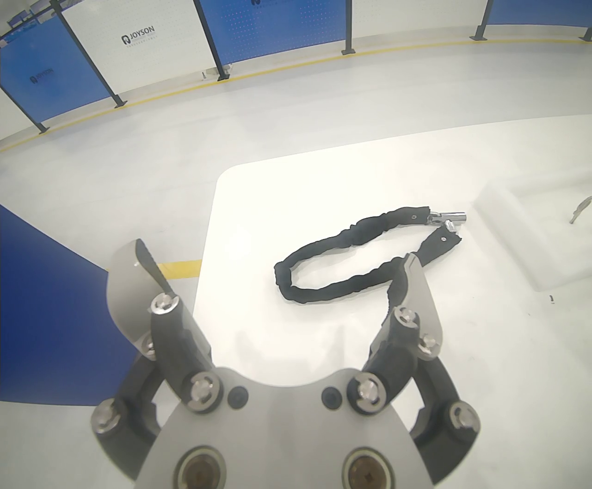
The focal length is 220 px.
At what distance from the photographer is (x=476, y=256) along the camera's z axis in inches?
11.92

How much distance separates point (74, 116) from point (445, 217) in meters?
4.39

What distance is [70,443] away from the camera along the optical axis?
84.3 cm

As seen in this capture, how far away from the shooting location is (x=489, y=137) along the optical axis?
431 mm

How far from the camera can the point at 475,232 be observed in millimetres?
324

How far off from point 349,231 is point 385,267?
75mm

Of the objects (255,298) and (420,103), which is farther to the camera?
(420,103)

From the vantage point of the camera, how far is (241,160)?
160.8 centimetres

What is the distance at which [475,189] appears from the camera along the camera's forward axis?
1.201 ft

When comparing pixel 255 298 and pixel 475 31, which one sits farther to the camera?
pixel 475 31

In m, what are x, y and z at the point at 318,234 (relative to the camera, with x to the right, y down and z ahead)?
(0.052, -0.016, 0.371)

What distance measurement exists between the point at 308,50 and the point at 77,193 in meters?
2.74

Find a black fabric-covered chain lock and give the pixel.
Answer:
(351, 260)

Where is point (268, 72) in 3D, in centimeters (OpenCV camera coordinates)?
(-21.1, -193.2, 242.2)

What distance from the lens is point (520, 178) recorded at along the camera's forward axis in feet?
1.18

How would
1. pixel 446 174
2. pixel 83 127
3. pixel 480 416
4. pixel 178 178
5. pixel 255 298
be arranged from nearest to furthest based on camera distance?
1. pixel 480 416
2. pixel 255 298
3. pixel 446 174
4. pixel 178 178
5. pixel 83 127

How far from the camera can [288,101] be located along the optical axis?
197.9cm

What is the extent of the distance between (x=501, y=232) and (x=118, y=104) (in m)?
3.86
